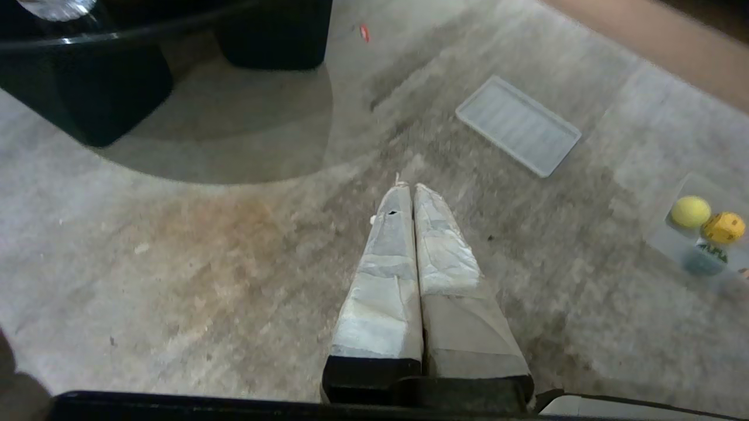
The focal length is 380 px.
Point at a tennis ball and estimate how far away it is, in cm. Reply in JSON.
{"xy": [690, 211], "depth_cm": 79.5}
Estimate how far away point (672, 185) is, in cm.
88.8
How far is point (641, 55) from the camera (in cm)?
110.4
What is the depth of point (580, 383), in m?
0.672
